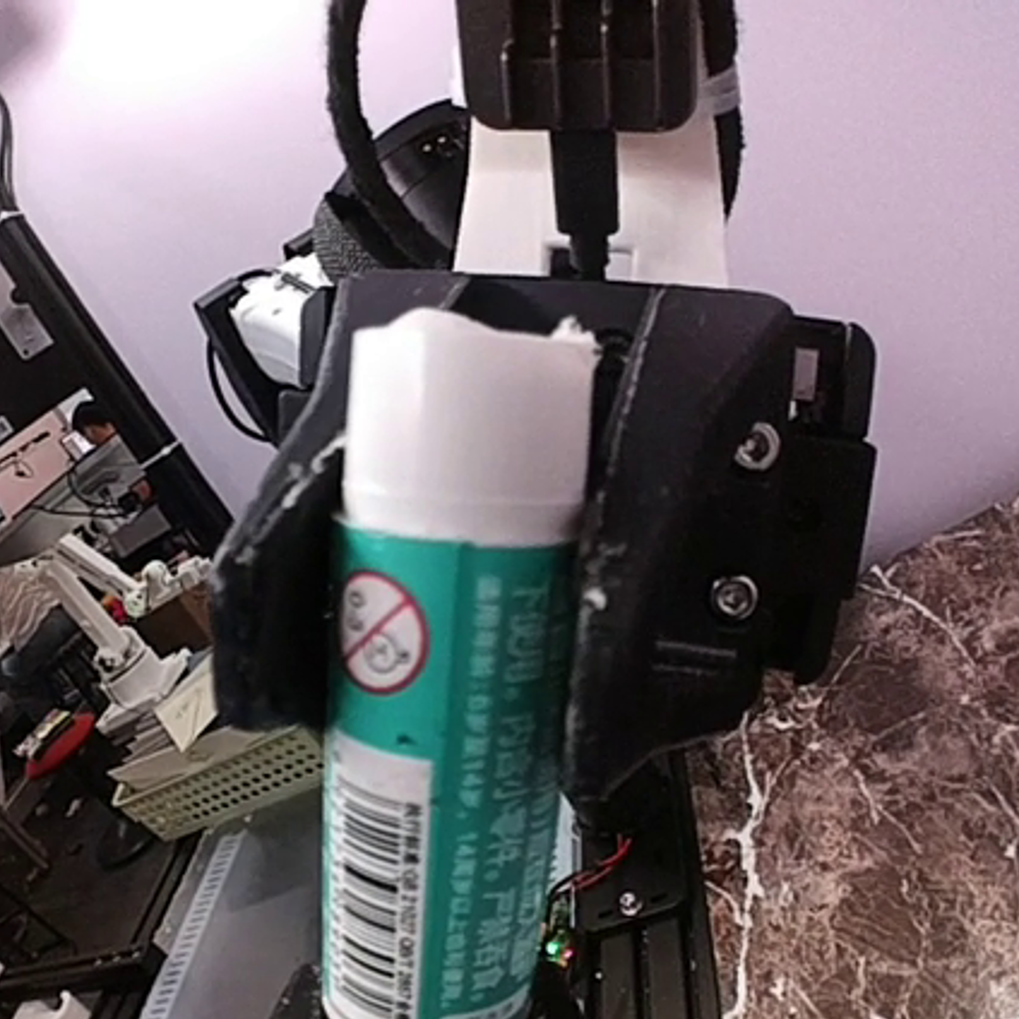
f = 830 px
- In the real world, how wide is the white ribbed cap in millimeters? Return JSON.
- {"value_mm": 19}
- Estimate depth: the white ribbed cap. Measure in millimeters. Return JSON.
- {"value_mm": 61}
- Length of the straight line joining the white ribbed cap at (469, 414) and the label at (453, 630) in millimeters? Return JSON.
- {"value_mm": 17}
